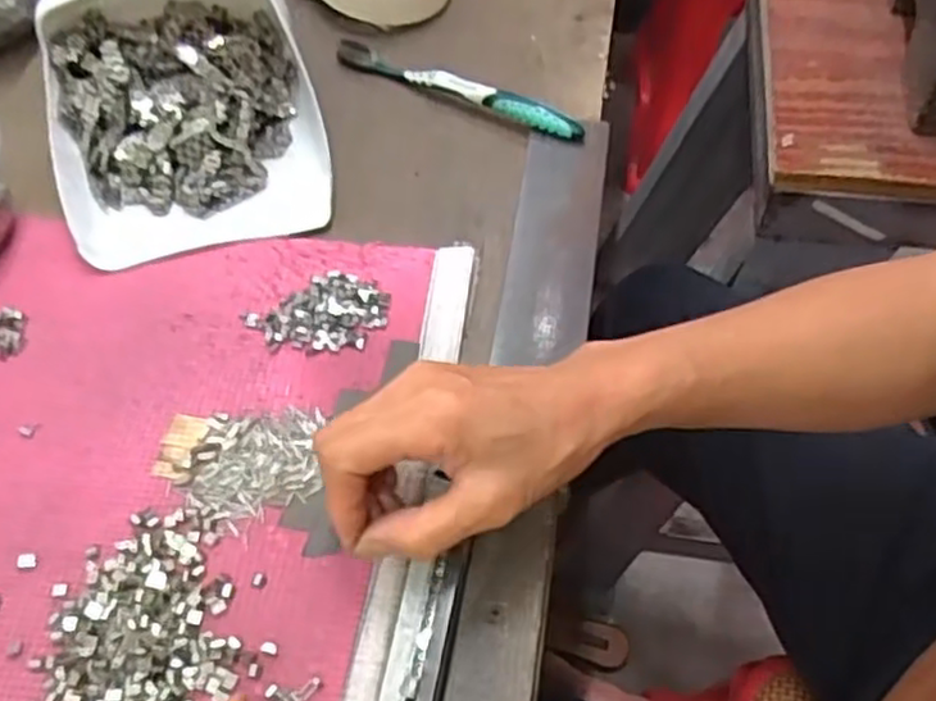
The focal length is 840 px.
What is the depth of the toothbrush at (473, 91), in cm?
55.1
